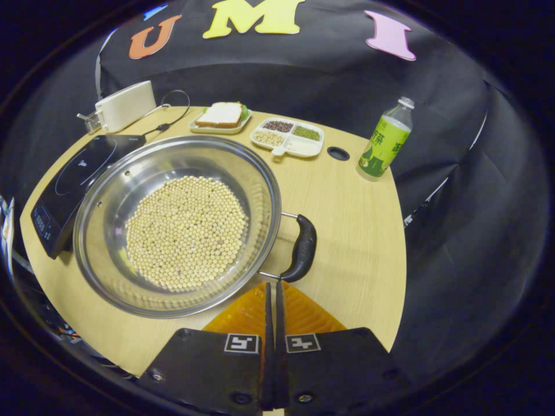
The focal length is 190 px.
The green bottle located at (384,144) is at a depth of 28.2 cm.
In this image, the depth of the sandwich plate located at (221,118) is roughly 39.8 cm.
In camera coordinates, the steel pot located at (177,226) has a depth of 23.5 cm.
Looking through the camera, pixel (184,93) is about 56.4 cm away.
